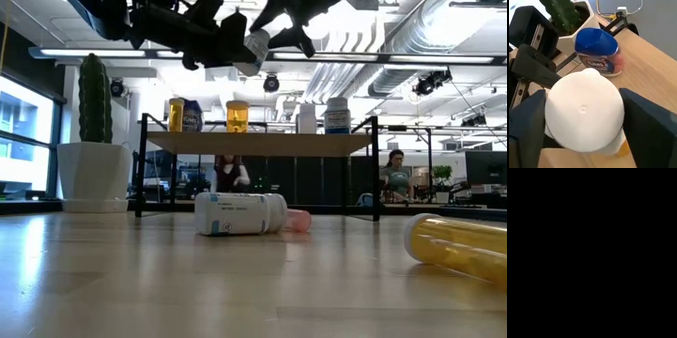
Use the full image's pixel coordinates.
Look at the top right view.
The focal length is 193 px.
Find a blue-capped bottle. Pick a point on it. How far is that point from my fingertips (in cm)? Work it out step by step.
Where the fingertips would meet: at (584, 96), depth ≈ 10.9 cm
Blue-capped bottle: at (596, 50), depth ≈ 28.2 cm
Forward = object depth - fingertip depth = 28.2 - 10.9 = 17.3 cm
Right of the fingertips ≈ 3.4 cm
Down from the fingertips ≈ -3.8 cm
Total distance = √(forward² + right² + down²) = √(17.3² + 3.4² + (-3.8)²) = 18.0 cm
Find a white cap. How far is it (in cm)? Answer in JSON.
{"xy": [583, 111], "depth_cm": 9.1}
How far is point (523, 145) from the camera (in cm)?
6.5
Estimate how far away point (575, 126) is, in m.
0.090
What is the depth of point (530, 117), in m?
0.072
